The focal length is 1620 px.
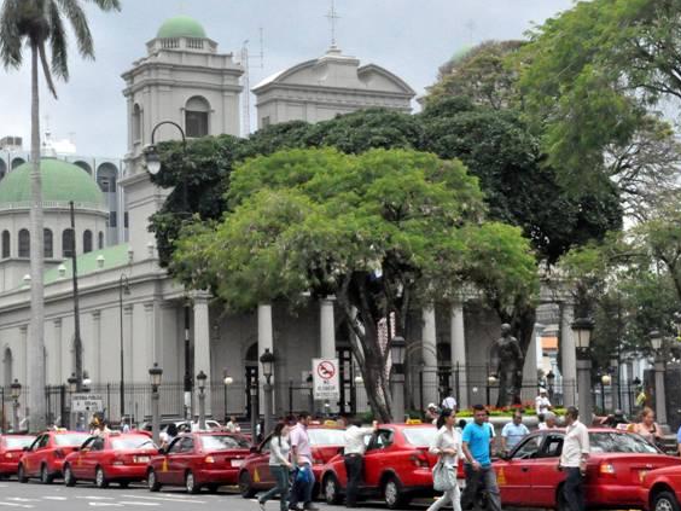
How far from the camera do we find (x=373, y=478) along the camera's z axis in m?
28.1

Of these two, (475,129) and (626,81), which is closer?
(626,81)

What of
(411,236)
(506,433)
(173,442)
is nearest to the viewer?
(506,433)

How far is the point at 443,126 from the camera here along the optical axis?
64732 millimetres

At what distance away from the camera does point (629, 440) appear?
80.4ft

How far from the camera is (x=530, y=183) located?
210 feet

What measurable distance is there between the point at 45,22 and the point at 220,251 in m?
11.8

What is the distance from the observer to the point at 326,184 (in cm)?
4717

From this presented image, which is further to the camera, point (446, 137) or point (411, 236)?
point (446, 137)

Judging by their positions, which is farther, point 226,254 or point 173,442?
point 226,254

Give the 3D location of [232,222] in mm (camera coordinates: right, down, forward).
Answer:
(-3103, -936, 46536)

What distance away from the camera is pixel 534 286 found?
4955 centimetres

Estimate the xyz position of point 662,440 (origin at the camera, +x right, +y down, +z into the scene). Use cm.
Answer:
(648, 372, 3277)

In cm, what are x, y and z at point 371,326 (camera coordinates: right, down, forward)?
(90, 208, 4740)

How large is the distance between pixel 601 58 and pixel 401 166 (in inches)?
498

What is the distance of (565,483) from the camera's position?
77.7 ft

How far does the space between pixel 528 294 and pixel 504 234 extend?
2.84 meters

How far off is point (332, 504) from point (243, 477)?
394 cm

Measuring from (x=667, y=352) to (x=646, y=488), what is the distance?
1716 inches

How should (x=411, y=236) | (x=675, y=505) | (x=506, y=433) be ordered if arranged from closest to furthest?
1. (x=675, y=505)
2. (x=506, y=433)
3. (x=411, y=236)

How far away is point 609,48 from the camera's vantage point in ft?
113

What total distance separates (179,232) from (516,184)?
14.0 meters

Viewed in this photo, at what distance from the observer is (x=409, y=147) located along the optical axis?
59.8 m
